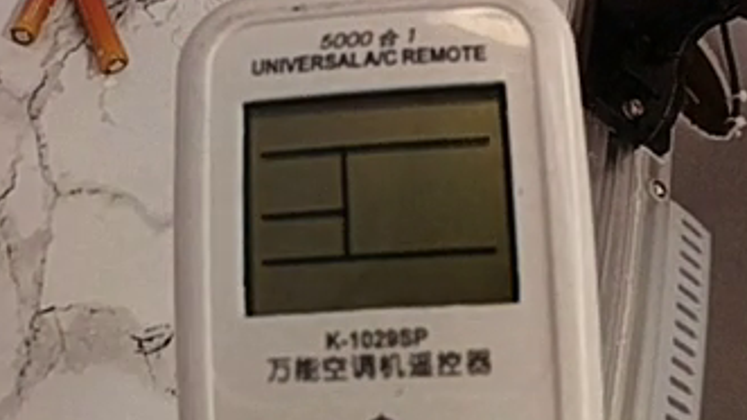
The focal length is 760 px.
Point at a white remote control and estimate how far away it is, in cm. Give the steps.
Position in the image: (389, 269)
Edge pixels: (181, 416), (598, 400)
Size in the image = sqrt((598 - 181)^2 + (416 - 400)^2) = 417 px
Actual size: about 4.6 cm
Distance from the camera = focal length * actual size / size in the image = 760 * 4.6 / 417 = 8.4 cm
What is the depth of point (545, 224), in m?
0.08
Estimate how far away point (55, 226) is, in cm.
22.8
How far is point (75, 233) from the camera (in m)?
0.23
